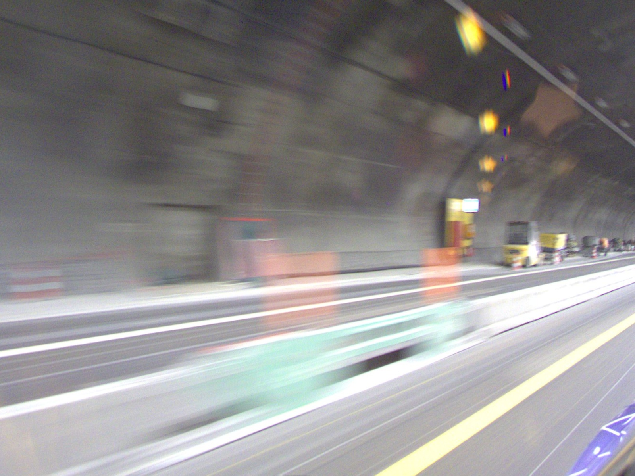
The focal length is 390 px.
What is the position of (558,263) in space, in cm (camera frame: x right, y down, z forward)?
(1259, 127, 2132)

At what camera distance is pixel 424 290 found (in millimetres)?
10454

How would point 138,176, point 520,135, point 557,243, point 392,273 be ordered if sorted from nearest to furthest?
point 138,176
point 392,273
point 520,135
point 557,243

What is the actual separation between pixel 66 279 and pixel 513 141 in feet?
64.4

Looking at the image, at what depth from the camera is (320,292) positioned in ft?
32.5

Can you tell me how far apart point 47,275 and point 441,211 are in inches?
638

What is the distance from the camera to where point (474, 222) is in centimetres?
2162

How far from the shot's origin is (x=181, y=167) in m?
10.0

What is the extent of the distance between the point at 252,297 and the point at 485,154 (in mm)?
14731

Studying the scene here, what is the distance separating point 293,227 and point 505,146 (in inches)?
491

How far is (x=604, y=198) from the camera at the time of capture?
118ft

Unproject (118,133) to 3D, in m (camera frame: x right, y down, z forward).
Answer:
(-4.56, -2.29, 8.79)

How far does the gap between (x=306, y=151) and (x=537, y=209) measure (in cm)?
2125

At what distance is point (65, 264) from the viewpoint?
331 inches

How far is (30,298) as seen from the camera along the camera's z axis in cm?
748

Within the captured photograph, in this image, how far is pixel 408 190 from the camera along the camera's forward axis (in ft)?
55.7

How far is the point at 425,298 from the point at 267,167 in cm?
585

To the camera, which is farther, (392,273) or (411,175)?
(411,175)

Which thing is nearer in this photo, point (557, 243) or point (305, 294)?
point (305, 294)

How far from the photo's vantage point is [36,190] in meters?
8.03

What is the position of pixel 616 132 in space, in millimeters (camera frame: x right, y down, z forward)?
(17386, -5955, 23837)

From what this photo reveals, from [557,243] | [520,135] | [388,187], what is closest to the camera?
[388,187]
